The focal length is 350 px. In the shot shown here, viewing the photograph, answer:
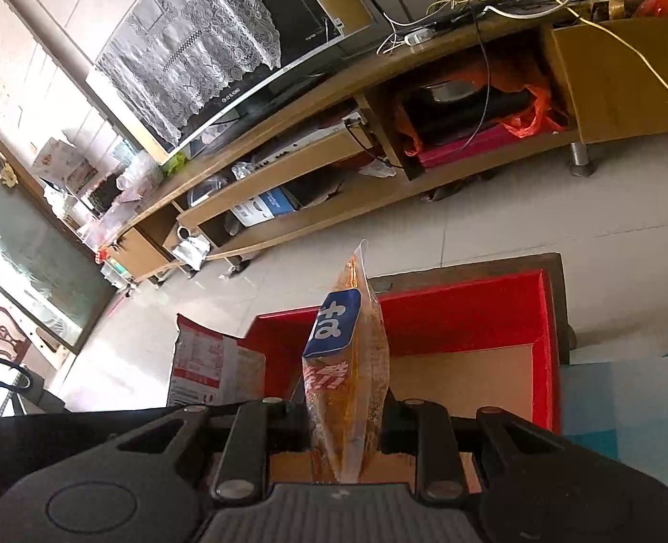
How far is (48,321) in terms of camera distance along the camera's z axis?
202.0 cm

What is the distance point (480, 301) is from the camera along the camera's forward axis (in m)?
0.25

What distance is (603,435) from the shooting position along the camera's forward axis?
0.16 meters

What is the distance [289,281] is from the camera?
3.315ft

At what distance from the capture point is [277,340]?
367mm

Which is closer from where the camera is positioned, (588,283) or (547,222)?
(588,283)

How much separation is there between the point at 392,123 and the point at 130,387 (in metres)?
1.34

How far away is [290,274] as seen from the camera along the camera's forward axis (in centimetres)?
103.1

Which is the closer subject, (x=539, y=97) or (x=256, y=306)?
(x=539, y=97)

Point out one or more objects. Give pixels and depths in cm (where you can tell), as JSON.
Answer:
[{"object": "blue label", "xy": [334, 325], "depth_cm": 11.8}, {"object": "red packet", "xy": [208, 371]}]

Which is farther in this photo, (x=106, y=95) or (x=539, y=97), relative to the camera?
(x=106, y=95)

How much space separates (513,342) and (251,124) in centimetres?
86.4

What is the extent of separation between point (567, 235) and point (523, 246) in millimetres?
97

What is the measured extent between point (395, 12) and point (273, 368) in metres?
0.93

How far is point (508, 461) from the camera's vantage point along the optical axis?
0.191ft

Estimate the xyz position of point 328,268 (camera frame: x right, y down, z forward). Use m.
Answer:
(-0.014, -0.008, 0.941)

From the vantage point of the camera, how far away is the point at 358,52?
35.04 inches

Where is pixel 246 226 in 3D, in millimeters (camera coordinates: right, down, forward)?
(-286, -148, 1136)
